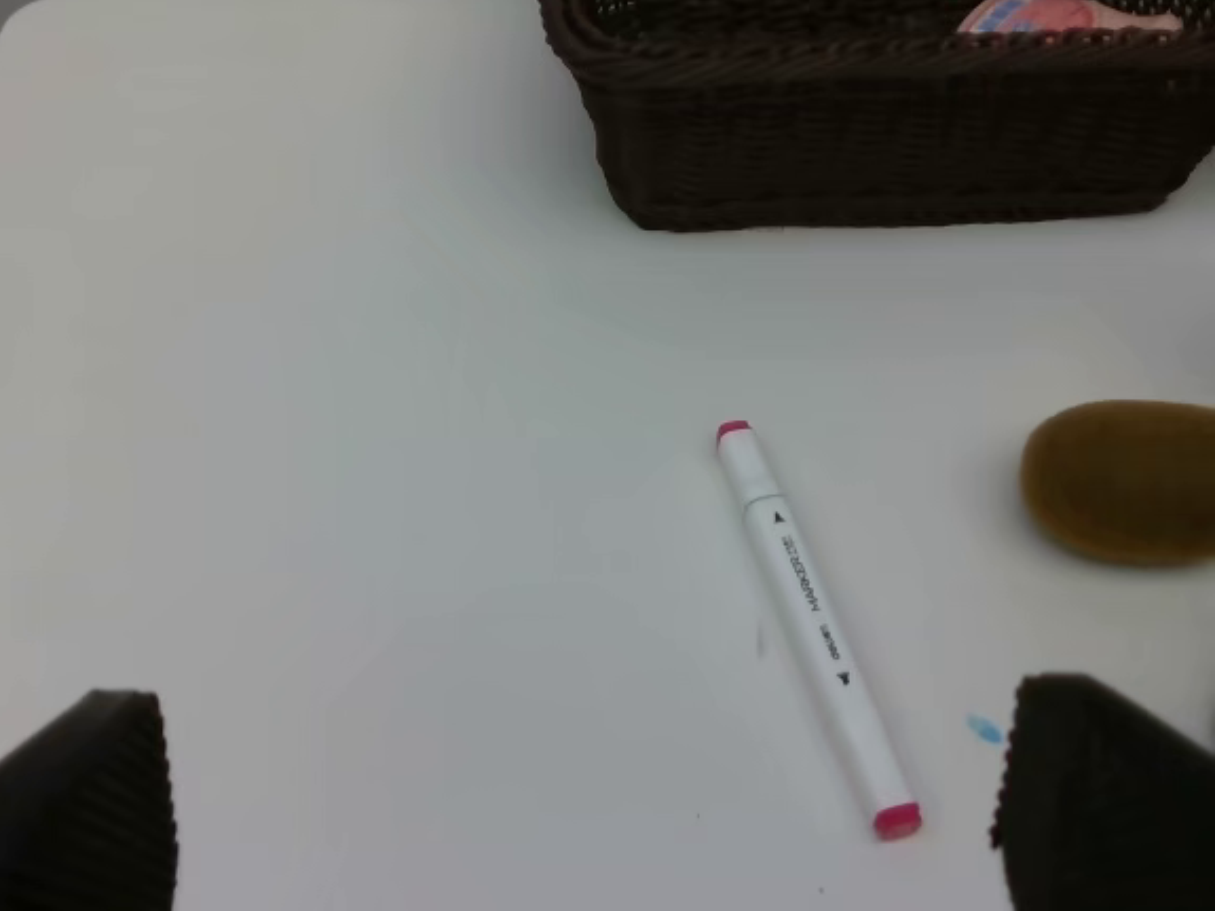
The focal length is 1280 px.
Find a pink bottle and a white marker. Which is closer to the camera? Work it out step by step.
Pink bottle: at (1057, 13), depth ≈ 59.9 cm
White marker: at (814, 626), depth ≈ 40.4 cm
Compare the depths: 40.4 < 59.9
Closer to the camera: white marker
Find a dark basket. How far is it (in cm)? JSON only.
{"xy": [877, 151], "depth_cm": 51.5}
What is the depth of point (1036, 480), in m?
0.432
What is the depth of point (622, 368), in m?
0.500
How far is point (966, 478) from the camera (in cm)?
46.1
